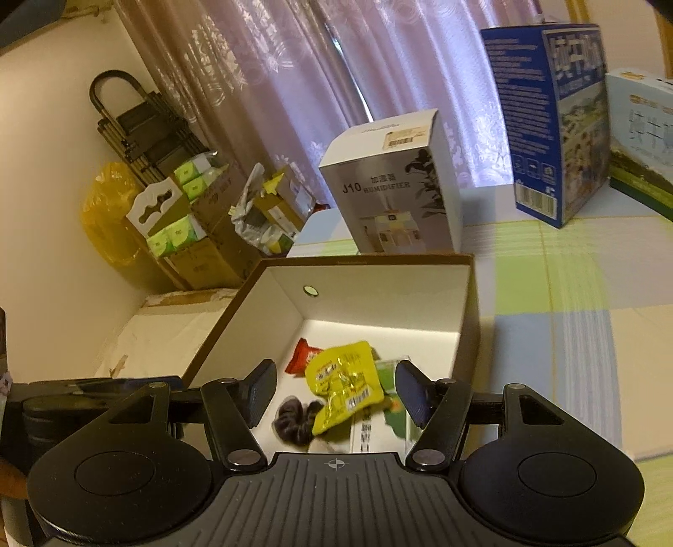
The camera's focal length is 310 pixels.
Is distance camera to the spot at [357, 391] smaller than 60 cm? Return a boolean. true
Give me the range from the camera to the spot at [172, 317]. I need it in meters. Maybe 1.169 m.
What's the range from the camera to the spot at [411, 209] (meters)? 0.340 m from the camera.
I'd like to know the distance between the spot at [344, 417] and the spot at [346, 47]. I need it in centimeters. Looks like 131.1 cm.
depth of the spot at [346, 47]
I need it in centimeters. The spot at [346, 47] sits about 98.5 cm away.
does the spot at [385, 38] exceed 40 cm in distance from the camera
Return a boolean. true
